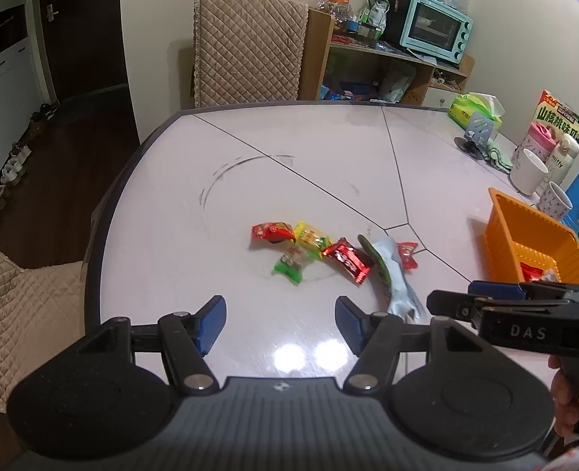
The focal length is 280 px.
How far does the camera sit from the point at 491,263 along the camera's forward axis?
33.9cm

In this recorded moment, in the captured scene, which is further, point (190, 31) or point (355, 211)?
point (190, 31)

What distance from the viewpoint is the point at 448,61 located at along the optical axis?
1118mm

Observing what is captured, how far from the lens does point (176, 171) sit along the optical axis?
0.372 meters

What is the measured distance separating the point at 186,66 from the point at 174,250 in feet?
3.825

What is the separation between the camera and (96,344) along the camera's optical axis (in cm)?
7.0

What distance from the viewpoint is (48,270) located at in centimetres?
55.7

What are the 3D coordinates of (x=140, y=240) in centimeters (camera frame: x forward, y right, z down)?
(29.3, -17.1, 0.7)

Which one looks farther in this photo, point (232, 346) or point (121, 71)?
point (121, 71)

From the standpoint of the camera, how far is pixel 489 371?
0.054 meters

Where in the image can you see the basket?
(514,236)

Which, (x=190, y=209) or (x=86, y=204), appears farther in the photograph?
(x=86, y=204)

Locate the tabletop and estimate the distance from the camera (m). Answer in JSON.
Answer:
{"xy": [175, 228], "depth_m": 0.310}

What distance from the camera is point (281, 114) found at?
0.508 m

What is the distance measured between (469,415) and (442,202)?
1.434ft

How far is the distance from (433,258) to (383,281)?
0.318 ft

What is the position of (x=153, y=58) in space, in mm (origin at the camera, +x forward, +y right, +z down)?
(970, -606, -796)

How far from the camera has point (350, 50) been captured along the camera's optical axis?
1.245 metres

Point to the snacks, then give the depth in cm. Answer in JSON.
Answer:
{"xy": [313, 247], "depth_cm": 30.8}

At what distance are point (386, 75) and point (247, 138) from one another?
1.250m
